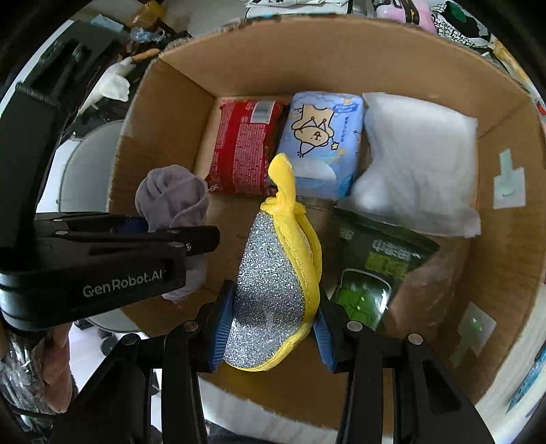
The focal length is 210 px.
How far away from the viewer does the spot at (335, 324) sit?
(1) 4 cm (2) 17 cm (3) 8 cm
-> (3)
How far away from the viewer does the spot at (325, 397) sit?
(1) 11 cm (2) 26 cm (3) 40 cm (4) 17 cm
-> (1)
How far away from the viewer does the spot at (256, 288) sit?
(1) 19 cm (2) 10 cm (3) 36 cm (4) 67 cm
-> (2)
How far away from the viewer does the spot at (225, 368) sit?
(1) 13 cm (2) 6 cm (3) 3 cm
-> (1)
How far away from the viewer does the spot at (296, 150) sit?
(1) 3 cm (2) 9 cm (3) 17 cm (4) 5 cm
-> (3)
